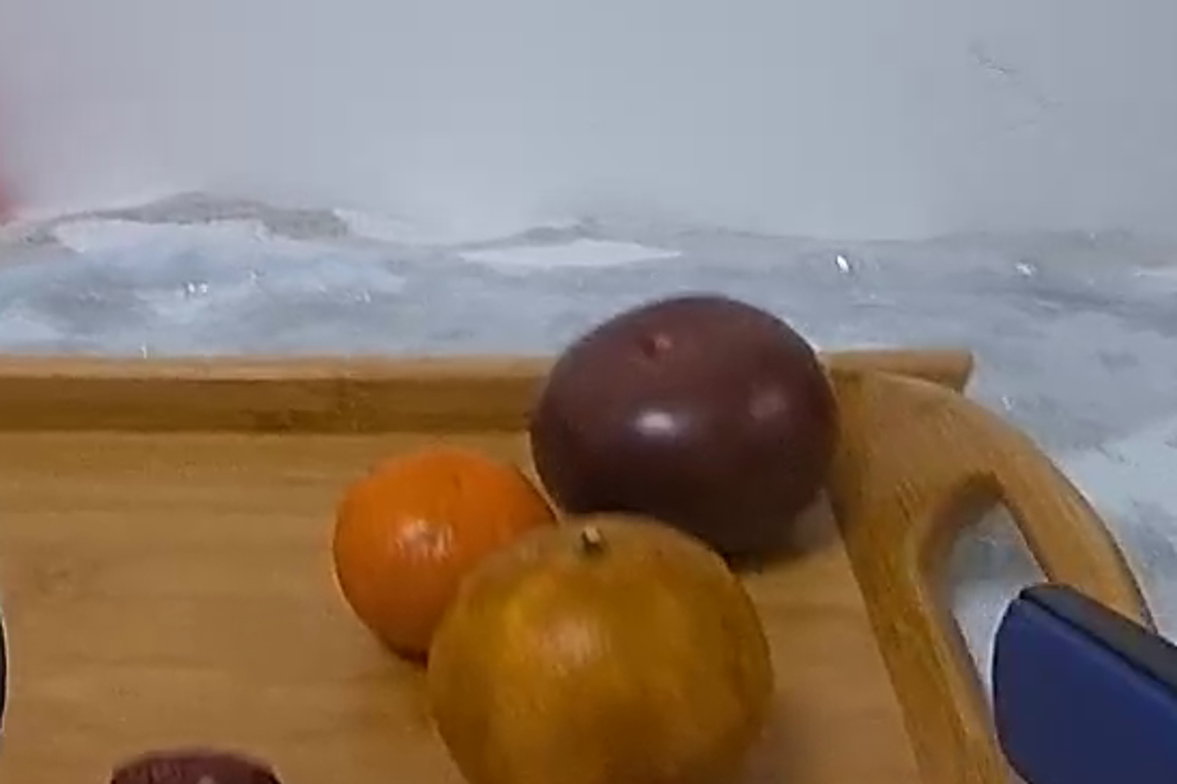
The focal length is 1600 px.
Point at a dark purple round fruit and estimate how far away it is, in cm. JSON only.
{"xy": [694, 404], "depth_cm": 31.0}
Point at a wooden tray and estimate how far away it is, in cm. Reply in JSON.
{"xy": [147, 512], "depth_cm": 34.8}
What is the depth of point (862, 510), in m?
0.331
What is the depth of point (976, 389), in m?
0.440
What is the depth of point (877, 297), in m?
0.526
